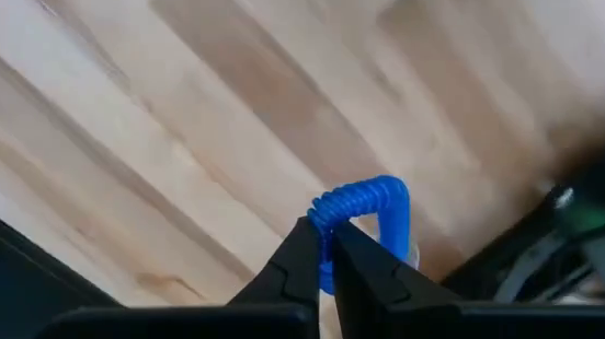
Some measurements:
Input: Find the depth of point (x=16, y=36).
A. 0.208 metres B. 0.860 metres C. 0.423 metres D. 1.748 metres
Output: A
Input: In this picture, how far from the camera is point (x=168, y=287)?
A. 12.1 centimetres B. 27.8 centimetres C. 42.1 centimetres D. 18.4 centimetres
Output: B
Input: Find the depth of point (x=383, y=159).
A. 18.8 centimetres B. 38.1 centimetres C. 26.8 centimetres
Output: C
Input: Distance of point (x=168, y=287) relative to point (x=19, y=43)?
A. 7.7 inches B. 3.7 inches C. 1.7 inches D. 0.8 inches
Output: A
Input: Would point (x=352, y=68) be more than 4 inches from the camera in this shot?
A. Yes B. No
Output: A
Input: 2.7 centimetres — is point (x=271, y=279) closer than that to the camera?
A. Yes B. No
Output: B
